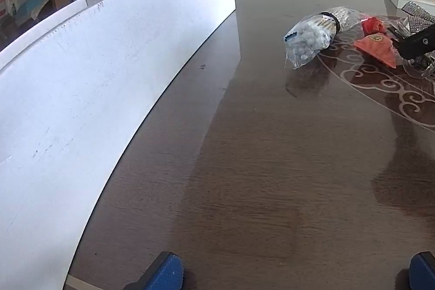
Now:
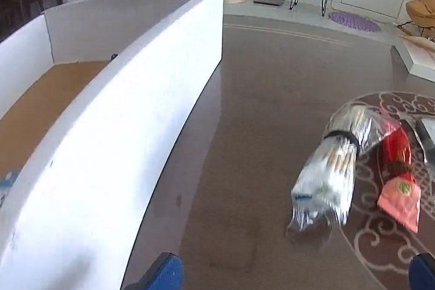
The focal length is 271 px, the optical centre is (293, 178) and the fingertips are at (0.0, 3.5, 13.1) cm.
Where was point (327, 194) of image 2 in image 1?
[310, 31]
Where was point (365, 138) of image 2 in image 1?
[344, 20]
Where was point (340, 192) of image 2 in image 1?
[320, 31]
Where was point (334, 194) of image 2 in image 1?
[314, 31]
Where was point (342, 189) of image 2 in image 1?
[320, 30]
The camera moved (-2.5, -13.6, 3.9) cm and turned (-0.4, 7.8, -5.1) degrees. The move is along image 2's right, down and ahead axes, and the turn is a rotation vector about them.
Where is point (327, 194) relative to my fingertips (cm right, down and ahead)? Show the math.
In image 1: (310, 31)
Lens distortion: too large to triangulate
Depth: about 16.5 cm
Right of the camera = (x - centre x) * depth / focal length = (327 - 293) * 16.5 / 271 = 2.1 cm
Down from the camera = (y - centre y) * depth / focal length = (194 - 178) * 16.5 / 271 = 1.0 cm
From the fingertips = (right, down, depth) - fingertips = (2.1, 1.0, 16.5) - (0.0, 3.5, 13.1) = (2.1, -2.5, 3.4) cm
If I closed now, would that point be between the fingertips? no
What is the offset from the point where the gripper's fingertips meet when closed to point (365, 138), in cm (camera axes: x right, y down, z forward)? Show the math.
In image 1: (344, 20)
Lens distortion: too large to triangulate
Depth: about 22.0 cm
Right of the camera: about 6.0 cm
Down from the camera: about -3.3 cm
From the fingertips = (right, down, depth) - fingertips = (6.0, -3.3, 22.0) - (0.0, 3.5, 13.1) = (6.0, -6.8, 8.9) cm
If I closed now, would that point be between the fingertips? no
